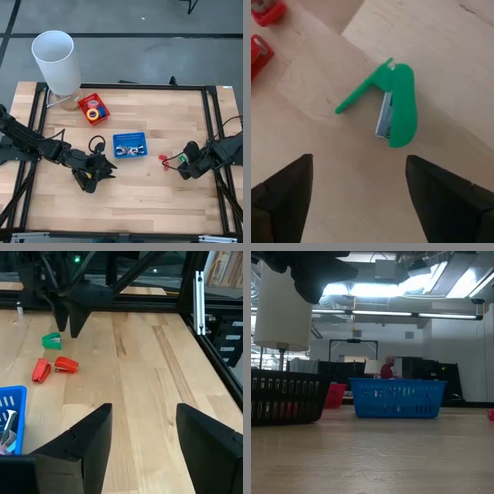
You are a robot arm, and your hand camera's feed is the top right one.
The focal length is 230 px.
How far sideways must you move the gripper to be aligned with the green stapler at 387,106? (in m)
Right 0.012 m.
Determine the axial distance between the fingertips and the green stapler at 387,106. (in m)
Roughly 0.011 m.
